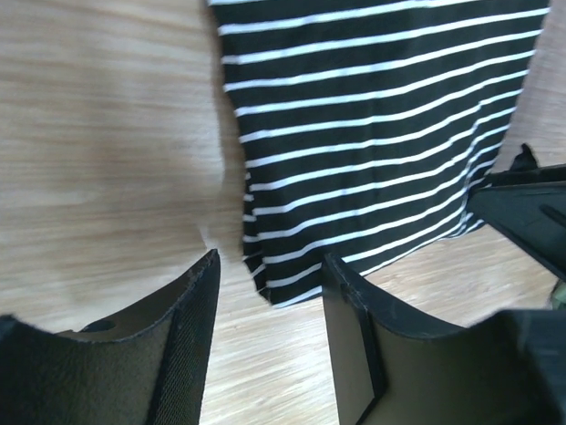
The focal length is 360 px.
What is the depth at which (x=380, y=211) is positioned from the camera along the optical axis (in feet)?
0.614

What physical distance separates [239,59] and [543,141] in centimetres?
27.1

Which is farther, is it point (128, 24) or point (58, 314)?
point (58, 314)

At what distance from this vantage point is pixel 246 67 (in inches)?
5.21

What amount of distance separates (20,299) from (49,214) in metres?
0.033

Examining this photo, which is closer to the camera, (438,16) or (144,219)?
(144,219)

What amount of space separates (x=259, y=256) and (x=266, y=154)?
0.155ft

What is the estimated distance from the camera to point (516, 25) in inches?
8.08

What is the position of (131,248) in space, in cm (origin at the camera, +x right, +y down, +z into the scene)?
(-5.9, 1.4, 13.9)

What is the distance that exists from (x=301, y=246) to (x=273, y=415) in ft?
0.421

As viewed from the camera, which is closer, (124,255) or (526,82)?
(124,255)

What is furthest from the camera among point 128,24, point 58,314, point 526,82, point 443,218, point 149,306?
point 526,82

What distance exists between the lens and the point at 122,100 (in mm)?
119

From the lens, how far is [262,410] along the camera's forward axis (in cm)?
21.7

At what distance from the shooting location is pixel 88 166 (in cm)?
12.1

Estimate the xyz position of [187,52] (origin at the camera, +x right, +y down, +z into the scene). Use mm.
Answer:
(-33, -56, 124)

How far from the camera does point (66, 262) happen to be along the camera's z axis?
12.7cm

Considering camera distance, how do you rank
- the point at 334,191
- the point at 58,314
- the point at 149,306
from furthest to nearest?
the point at 334,191
the point at 58,314
the point at 149,306

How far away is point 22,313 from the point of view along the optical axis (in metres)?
0.126

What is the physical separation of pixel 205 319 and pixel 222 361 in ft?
0.283

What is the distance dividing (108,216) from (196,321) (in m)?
0.059

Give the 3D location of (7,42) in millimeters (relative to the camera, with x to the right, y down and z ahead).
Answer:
(-77, -48, 99)

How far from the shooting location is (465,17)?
181 mm
